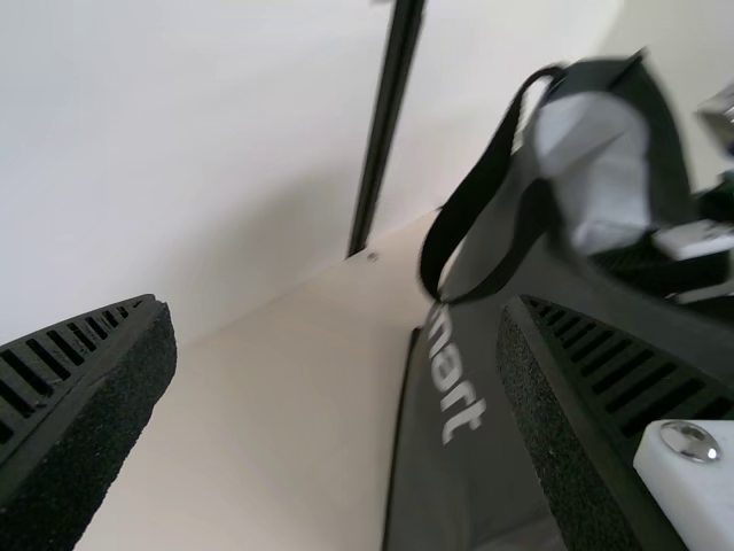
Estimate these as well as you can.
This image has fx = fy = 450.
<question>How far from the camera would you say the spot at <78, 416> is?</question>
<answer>7.4cm.</answer>
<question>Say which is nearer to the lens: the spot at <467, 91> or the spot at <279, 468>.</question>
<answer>The spot at <279, 468>.</answer>
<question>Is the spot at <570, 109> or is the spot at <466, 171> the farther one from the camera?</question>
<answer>The spot at <466, 171>.</answer>
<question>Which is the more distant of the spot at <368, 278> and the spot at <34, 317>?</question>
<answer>The spot at <368, 278>.</answer>
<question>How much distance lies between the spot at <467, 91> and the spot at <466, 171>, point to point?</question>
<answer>17.9cm.</answer>
